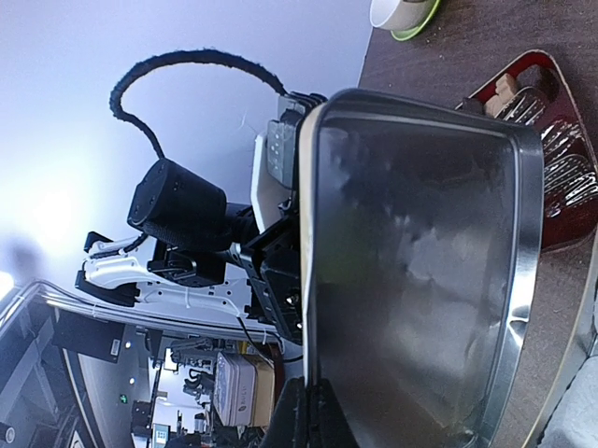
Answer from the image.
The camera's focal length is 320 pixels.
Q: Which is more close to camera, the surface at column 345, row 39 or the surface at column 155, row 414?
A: the surface at column 345, row 39
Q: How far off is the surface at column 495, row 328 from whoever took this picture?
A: around 125 mm
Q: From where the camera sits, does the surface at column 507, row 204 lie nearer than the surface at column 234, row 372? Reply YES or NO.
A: YES
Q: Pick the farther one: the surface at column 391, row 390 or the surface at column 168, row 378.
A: the surface at column 168, row 378
